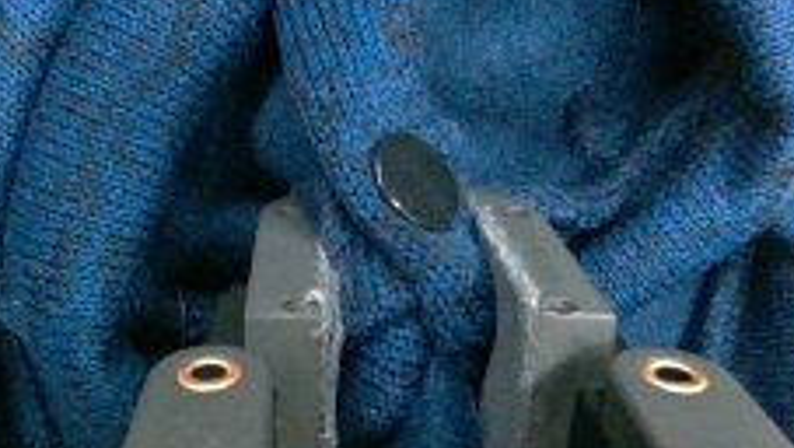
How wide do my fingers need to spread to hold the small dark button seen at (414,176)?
13 millimetres
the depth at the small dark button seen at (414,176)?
92 millimetres
